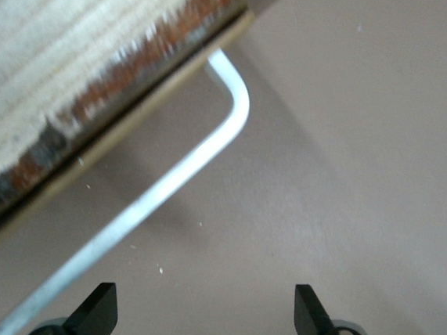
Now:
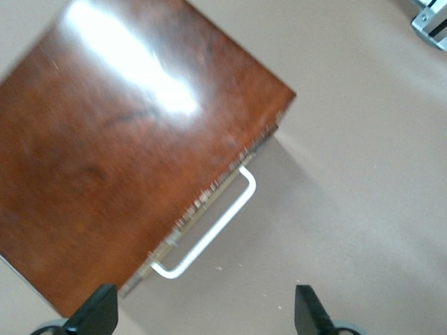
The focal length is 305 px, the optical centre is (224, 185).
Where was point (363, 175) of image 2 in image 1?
[337, 43]
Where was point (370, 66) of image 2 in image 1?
out of view
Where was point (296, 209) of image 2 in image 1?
[209, 88]
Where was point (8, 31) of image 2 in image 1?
out of view
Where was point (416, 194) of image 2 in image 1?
[415, 91]
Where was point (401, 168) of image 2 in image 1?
[399, 42]
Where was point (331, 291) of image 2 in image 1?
[257, 246]
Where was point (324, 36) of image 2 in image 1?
out of view
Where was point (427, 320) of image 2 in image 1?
[398, 296]
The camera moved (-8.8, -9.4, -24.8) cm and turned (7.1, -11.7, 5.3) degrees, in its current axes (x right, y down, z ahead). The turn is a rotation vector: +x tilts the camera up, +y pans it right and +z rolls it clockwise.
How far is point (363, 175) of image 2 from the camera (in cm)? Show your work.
Match in image 1: (337, 43)
Lens distortion: small
With the camera's turn undone = (337, 43) rotated by (-7.1, 11.7, -5.3) degrees = (393, 63)
Disparity in y = 63 − 175 = -112 px
Pixels from centre = 63 − 185 = -122 px
Depth = (focal length × move down − pixels from centre × move ahead) ÷ disparity = (305 × (-9.4) − (-122) × (-24.8)) ÷ (-112) = (-2867 − 3025.6) ÷ (-112) = -5892.6 ÷ (-112) = 52.6 cm
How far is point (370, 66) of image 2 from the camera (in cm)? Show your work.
Match in image 1: out of view, so can't triangulate
Depth by eye ≈ 52.8 cm
